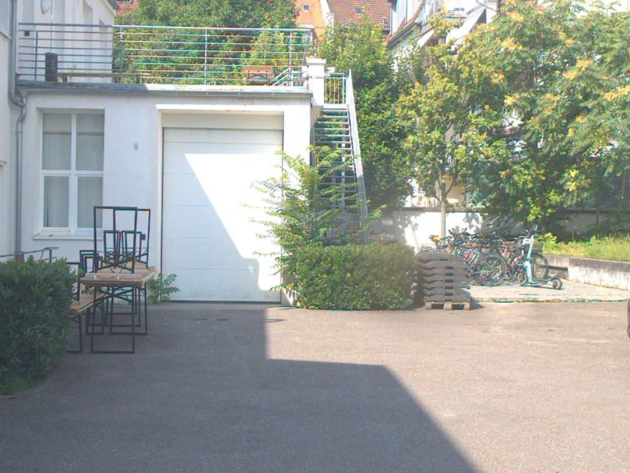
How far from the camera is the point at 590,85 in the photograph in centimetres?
2336

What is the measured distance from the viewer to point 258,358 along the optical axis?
982 centimetres

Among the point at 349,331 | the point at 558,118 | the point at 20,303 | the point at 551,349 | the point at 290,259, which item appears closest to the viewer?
the point at 20,303

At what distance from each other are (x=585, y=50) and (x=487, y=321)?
1522 cm

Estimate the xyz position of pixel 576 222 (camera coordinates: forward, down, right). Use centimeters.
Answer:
(2953, -43, 851)

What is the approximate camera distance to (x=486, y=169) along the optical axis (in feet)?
91.8

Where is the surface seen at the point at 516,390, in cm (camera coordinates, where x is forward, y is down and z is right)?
(825, 133, 183)

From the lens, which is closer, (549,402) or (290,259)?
(549,402)

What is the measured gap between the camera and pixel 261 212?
18339 mm

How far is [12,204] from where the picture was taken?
17.3m

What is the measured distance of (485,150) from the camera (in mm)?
23925

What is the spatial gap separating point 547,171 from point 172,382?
18822 mm

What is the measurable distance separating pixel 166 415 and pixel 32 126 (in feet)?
38.6

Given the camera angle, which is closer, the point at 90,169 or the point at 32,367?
the point at 32,367

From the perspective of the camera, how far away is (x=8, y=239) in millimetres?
17030

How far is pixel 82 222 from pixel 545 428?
13.3 meters

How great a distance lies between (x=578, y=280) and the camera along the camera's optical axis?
21938mm

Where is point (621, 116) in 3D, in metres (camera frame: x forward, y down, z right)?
(22.93, -2.90, 7.77)

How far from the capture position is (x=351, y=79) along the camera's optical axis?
28933 millimetres

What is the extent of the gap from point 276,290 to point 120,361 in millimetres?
8949

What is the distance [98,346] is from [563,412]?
5.38 m

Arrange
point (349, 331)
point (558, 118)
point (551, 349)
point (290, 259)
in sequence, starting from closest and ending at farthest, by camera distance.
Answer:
point (551, 349), point (349, 331), point (290, 259), point (558, 118)

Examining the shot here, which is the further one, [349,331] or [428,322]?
[428,322]
